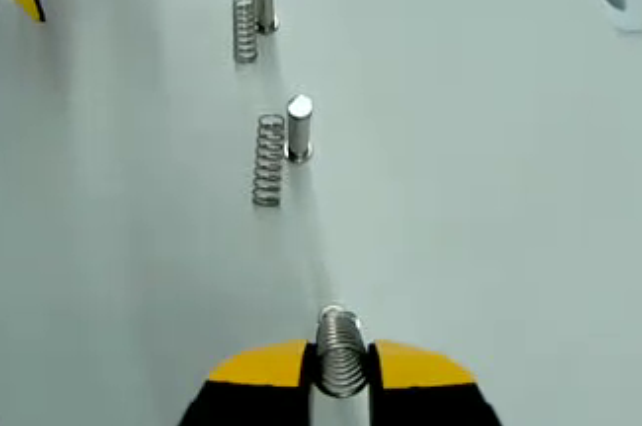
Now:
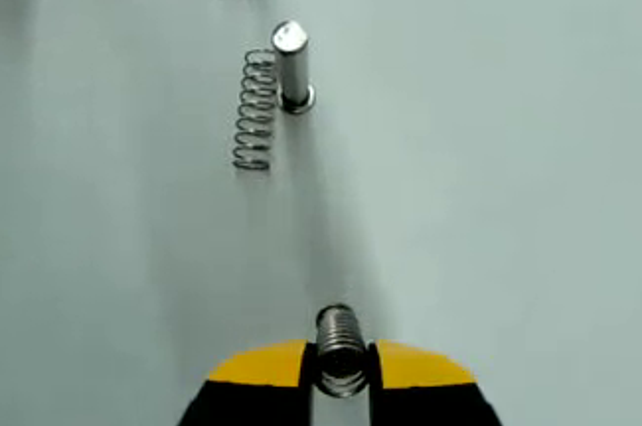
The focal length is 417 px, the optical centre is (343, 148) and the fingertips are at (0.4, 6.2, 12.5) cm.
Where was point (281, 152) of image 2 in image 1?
[288, 194]
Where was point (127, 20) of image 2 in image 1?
[158, 85]
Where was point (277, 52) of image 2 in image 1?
[287, 117]
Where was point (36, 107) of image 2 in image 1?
[77, 152]
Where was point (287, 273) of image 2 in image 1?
[295, 287]
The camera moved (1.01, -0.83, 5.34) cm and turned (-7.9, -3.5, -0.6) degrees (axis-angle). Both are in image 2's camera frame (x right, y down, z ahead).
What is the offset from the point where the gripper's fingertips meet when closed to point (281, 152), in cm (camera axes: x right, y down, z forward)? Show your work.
Match in image 1: (288, 194)
Lens distortion: small
With the camera's turn undone = (288, 194) rotated by (7.9, 3.5, 0.6) degrees = (314, 136)
Parallax in x = 314 - 281 = 33 px
Pixels from centre = 314 - 343 = -29 px
Depth = (focal length * move right - pixels from centre * move ahead) / parallax = (417 * 1.01 - (-29) * 5.34) / 33 = (421.17 - (-154.86)) / 33 = 576.03 / 33 = 17.5 cm
Right of the camera = (x - centre x) * depth / focal length = (281 - 343) * 17.5 / 417 = -2.6 cm
Down from the camera = (y - centre y) * depth / focal length = (152 - 148) * 17.5 / 417 = 0.2 cm
Offset = (right, down, depth) - fingertips = (-2.6, 0.2, 17.5) - (0.4, 6.2, 12.5) = (-3.0, -6.0, 5.0) cm
Between the fingers? no
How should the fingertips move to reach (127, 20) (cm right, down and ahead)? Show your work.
Match in image 1: (158, 85)
Lens distortion: too large to triangulate
Depth by eye: about 18.7 cm
Right of the camera: about -11.1 cm
Down from the camera: about -6.6 cm
Offset = (right, down, depth) - fingertips = (-11.1, -6.6, 18.7) - (0.4, 6.2, 12.5) = (-11.5, -12.8, 6.2) cm
Between the fingers? no
